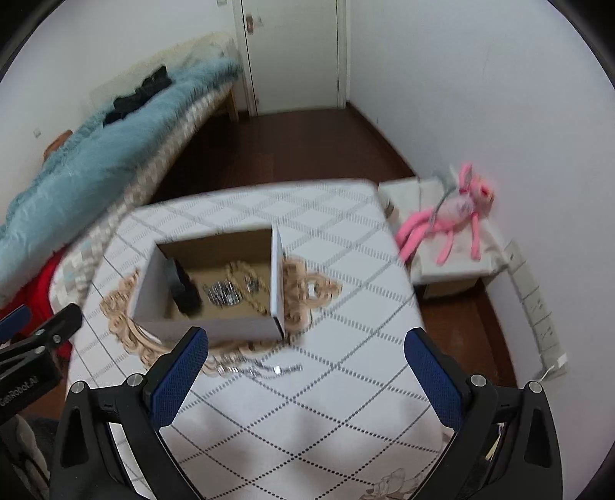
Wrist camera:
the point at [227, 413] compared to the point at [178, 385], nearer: the point at [178, 385]
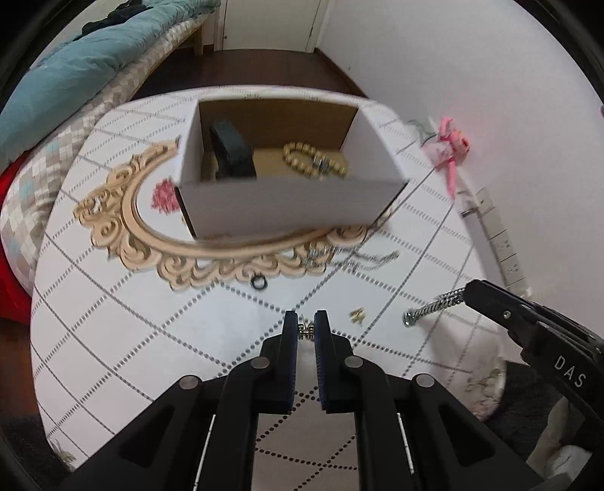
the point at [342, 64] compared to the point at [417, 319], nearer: the point at [417, 319]
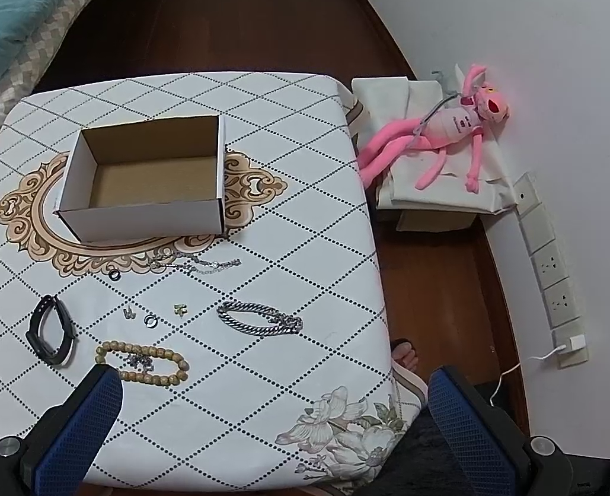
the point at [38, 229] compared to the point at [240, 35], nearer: the point at [38, 229]
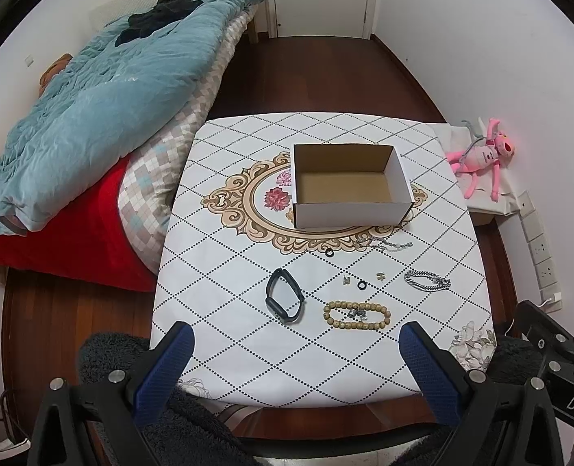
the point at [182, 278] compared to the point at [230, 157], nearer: the point at [182, 278]
